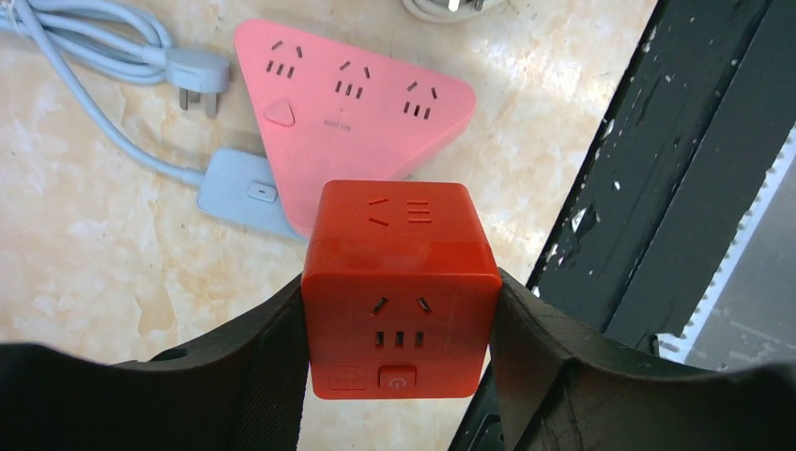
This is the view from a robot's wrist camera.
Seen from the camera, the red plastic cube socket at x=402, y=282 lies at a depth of 12 centimetres.
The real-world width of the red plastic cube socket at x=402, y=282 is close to 6 centimetres.
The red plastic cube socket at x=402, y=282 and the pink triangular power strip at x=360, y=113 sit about 15 centimetres from each other.
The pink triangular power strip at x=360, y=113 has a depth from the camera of 24 centimetres.
